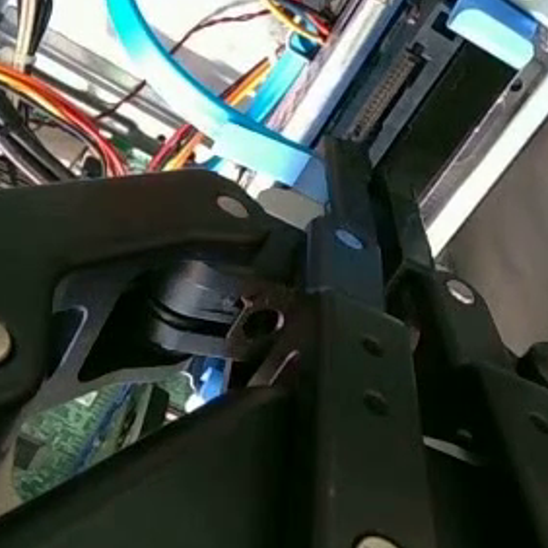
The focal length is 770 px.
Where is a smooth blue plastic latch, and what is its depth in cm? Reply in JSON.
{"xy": [484, 16], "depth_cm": 14.1}
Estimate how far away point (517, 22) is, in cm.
14.4
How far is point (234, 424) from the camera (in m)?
0.082
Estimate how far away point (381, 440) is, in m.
0.079
